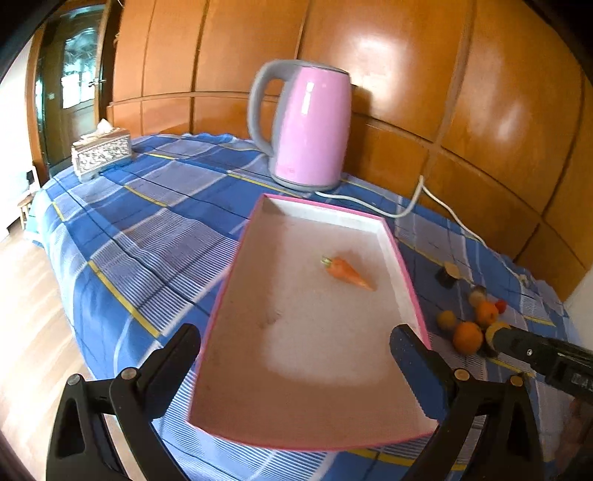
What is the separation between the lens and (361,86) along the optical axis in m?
0.405

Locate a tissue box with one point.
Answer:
[101, 152]

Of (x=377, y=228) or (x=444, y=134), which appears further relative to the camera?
(x=444, y=134)

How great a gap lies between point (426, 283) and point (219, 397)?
0.954 ft

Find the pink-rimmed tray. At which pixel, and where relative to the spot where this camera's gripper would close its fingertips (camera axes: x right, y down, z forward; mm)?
[403, 275], offset (125, -14, 110)

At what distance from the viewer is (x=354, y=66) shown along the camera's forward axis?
38.0 centimetres

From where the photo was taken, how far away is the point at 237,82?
1.678 feet

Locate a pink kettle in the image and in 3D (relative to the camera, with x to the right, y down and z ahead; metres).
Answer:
(310,126), at (0.026, -0.221, 0.336)

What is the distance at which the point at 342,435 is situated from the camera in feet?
0.430

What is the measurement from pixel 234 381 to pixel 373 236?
0.902 feet

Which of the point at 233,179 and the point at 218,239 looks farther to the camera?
the point at 233,179

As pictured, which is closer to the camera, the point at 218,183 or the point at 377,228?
the point at 377,228

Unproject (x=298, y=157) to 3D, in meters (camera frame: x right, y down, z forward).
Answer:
(0.007, -0.177, 0.372)

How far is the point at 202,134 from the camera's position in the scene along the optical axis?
65.2 centimetres

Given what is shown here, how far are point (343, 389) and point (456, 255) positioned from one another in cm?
36.1

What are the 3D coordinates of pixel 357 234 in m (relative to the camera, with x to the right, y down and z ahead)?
(0.093, -0.035, 0.330)

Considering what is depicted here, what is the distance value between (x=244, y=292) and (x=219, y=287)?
0.027 m

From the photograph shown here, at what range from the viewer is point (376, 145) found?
0.477 m

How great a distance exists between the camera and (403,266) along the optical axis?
0.250 meters

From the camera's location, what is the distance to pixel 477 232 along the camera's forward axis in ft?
1.501
